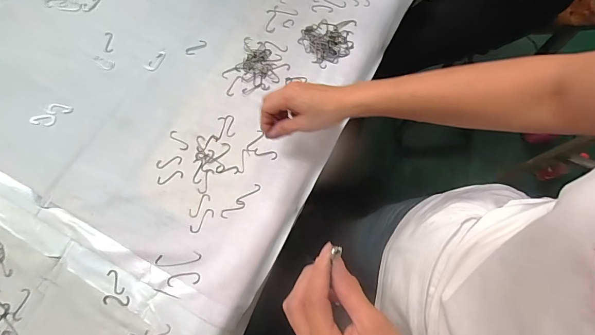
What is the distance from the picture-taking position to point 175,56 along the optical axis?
559 mm

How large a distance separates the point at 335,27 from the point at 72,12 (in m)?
0.454

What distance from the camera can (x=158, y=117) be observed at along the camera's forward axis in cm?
52.6

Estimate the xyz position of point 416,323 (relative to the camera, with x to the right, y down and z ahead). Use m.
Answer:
(0.124, 0.163, 0.355)

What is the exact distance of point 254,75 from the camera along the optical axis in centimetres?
54.8

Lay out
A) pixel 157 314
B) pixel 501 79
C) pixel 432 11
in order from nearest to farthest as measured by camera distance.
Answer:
pixel 501 79, pixel 157 314, pixel 432 11

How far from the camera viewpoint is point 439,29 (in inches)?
27.74

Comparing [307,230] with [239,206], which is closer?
[239,206]

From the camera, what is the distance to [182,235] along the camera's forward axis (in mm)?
474

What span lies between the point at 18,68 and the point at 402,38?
28.13 inches

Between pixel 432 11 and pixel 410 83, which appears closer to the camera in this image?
pixel 410 83

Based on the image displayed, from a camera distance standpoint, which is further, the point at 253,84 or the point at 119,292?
the point at 253,84

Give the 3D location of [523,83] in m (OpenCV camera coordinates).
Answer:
(0.221, -0.082, 0.332)

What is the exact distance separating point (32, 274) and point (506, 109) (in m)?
0.614

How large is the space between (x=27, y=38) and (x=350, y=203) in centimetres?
101.0

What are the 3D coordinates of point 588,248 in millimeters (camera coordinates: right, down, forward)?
(161, 45, 188)

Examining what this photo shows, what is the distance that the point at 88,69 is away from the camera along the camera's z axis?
0.552 meters

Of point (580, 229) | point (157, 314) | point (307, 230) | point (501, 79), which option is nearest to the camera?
point (580, 229)

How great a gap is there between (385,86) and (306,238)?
917mm

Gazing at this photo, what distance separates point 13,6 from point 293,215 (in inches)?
23.67

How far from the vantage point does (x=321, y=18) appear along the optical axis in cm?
58.1

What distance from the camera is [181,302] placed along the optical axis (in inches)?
17.60

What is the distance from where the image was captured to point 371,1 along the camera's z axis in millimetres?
591
